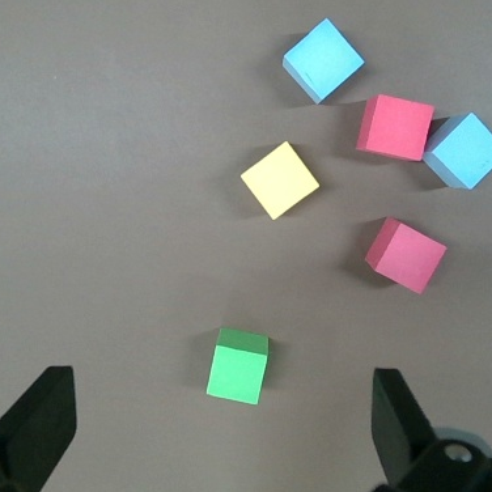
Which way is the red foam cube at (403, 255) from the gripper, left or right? Looks like right.
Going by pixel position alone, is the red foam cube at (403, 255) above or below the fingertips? In the frame, the red foam cube at (403, 255) is above the fingertips.
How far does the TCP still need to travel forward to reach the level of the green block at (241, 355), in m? About 0.395 m.
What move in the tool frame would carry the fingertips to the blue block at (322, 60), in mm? Move the gripper 80 mm to the right, 186 mm up and 387 mm forward.
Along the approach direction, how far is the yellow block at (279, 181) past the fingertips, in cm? It's 38.9 cm.
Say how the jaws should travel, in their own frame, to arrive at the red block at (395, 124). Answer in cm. The TCP reaches the red block at (395, 124) after a tool-frame translation of 15.9 cm to the right, 11.9 cm up and 38.7 cm forward.
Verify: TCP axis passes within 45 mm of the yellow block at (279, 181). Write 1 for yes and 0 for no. 0
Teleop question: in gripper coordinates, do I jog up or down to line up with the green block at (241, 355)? You'd move down.
